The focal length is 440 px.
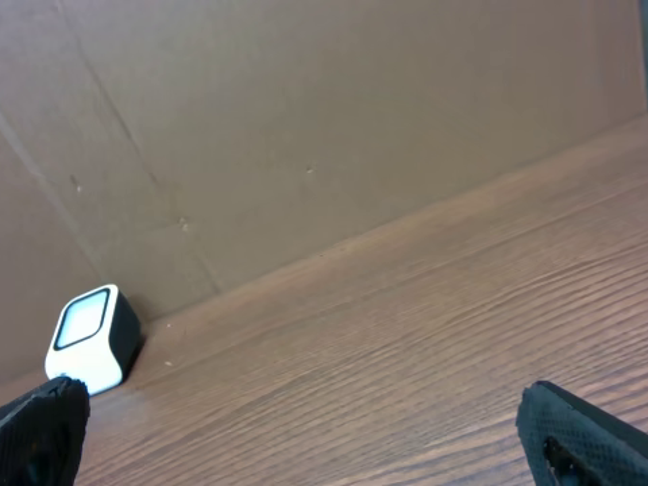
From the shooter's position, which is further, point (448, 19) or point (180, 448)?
point (448, 19)

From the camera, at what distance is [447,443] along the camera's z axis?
11.70 inches

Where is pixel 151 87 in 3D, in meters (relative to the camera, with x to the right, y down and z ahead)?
(-0.219, -0.198, 0.548)

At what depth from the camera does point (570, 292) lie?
1.240 ft

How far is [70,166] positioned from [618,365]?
632 mm

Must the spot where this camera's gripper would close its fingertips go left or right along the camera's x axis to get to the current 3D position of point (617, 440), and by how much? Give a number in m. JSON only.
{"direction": "right", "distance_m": 0.048}

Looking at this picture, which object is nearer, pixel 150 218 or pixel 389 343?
pixel 389 343

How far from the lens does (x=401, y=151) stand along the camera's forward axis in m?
0.614

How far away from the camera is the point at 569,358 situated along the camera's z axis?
0.319 metres

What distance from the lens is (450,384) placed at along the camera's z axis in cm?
34.1

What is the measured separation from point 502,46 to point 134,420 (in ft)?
2.082

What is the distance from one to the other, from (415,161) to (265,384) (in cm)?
36.9

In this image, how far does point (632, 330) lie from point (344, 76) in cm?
42.3

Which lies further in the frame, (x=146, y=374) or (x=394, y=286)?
(x=146, y=374)

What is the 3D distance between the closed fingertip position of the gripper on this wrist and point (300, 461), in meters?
0.270

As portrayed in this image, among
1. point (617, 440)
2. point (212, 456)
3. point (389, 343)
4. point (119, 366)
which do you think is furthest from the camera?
point (119, 366)

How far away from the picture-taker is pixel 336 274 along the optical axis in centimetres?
57.0

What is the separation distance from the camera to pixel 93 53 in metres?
0.526

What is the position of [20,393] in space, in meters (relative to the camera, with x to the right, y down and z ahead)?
(-0.440, 0.219, 0.620)

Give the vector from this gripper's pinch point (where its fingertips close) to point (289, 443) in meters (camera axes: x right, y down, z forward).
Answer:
(-0.025, 0.126, 0.255)

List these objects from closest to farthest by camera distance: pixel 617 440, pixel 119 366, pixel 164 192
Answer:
pixel 617 440, pixel 119 366, pixel 164 192

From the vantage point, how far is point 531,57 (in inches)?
23.03

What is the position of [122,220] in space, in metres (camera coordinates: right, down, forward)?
(-0.284, -0.031, 0.608)

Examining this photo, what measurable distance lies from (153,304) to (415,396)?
18.15 inches

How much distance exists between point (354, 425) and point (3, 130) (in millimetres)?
561

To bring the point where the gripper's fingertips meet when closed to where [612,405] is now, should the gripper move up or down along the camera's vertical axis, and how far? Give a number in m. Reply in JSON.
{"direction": "down", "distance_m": 0.067}

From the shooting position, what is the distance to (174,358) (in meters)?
0.543
